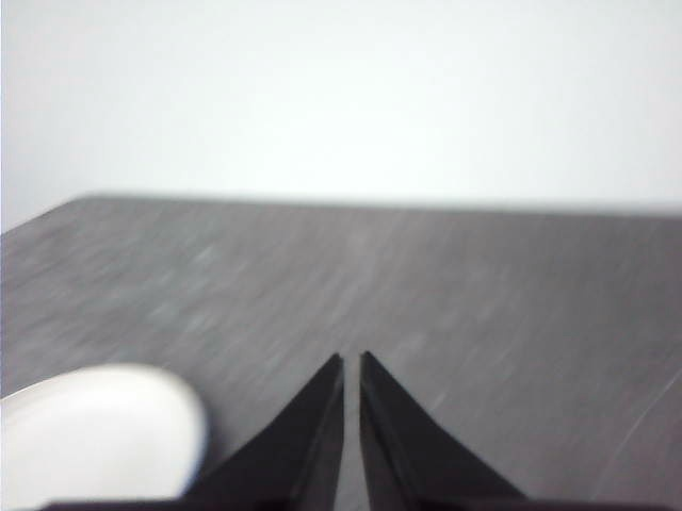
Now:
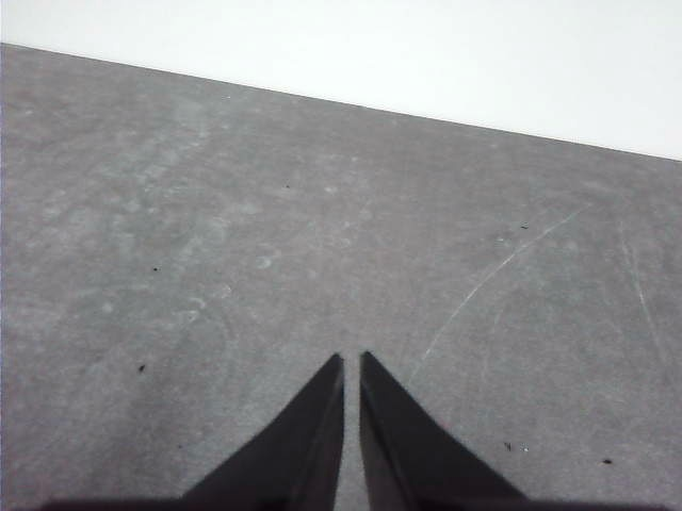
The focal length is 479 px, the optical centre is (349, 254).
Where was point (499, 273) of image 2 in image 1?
[667, 395]
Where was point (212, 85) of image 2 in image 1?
[370, 212]
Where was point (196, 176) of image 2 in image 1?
[372, 311]
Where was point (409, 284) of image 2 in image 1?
[575, 415]
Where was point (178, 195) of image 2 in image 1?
[362, 333]
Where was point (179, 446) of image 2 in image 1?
out of view
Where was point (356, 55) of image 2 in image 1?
[494, 169]
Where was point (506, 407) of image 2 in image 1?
out of view
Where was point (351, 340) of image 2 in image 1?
[526, 477]
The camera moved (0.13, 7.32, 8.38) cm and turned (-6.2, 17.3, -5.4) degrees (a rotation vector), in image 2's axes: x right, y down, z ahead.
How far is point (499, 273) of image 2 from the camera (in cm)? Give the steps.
Match in image 1: (667, 395)
Lens distortion: small
With the camera's turn undone = (667, 395) rotated by (6.2, -17.3, 5.4) degrees = (474, 344)
Shift in y = 344 - 273 = 71 px
Pixels from centre = 344 - 254 = 90 px
Depth = (focal length * move down - pixels from centre * move ahead) / shift = (479 * 7.32 - 90 * 8.38) / 71 = (3506.28 - 754.2) / 71 = 2752.08 / 71 = 38.8 cm
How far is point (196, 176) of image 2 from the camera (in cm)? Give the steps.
Match in image 1: (372, 311)
Lens distortion: small
With the camera's turn undone = (372, 311) rotated by (6.2, -17.3, 5.4) degrees = (222, 255)
Shift in y = 255 - 176 = 79 px
Pixels from centre = 255 - 254 = 1 px
Depth = (focal length * move down - pixels from centre * move ahead) / shift = (479 * 7.32 - 1 * 8.38) / 79 = (3506.28 - 8.38) / 79 = 3497.9 / 79 = 44.3 cm
